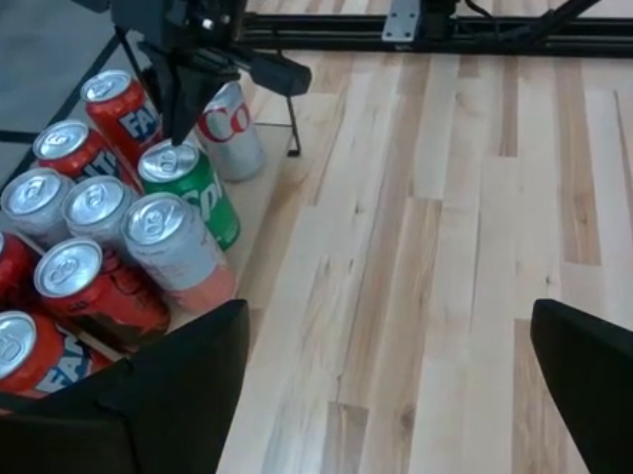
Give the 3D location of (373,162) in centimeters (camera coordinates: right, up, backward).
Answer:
(7.6, 9.9, -60.8)

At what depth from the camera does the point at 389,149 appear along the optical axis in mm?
615

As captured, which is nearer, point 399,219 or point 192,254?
point 192,254

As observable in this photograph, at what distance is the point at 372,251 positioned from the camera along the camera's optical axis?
531mm

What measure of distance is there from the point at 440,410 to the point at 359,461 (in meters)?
0.088

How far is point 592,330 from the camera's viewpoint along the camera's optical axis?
83mm

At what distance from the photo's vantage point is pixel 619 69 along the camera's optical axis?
0.638m

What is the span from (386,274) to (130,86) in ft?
1.126

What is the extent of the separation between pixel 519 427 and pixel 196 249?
0.327m

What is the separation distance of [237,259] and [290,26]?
0.485 metres

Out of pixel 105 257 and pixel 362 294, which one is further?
pixel 362 294

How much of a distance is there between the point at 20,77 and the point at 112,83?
2.277m

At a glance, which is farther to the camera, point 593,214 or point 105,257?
point 593,214

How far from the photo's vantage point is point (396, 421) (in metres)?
0.423

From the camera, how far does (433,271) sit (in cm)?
50.4

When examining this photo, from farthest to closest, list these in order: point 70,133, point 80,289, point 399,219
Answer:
point 399,219
point 70,133
point 80,289

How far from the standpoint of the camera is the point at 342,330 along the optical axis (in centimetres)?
48.2

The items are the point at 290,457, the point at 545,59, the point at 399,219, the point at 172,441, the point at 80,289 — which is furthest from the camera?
the point at 545,59

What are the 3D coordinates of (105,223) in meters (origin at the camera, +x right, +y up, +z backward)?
(-0.176, 0.011, -0.398)

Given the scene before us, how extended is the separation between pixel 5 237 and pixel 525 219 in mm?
518

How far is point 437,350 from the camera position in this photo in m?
0.454

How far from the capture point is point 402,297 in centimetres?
49.2

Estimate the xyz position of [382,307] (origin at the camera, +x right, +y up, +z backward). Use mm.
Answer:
(71, -75, -490)
